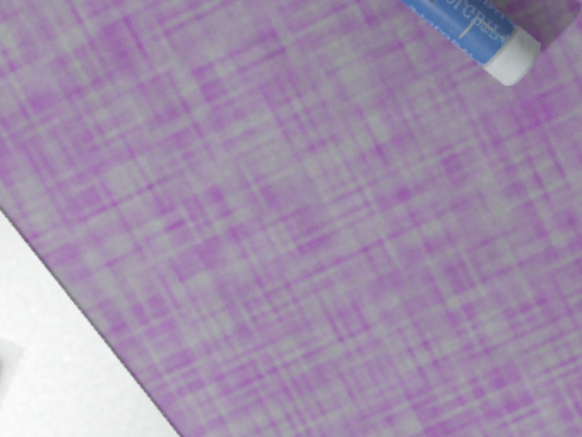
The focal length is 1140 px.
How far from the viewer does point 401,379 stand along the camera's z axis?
1.067ft

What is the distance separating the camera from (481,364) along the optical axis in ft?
1.056

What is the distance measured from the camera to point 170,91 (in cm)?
30.8

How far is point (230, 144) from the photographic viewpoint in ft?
1.018

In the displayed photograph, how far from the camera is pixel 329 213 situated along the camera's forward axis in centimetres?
31.3

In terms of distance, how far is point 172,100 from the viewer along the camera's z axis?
1.011 ft
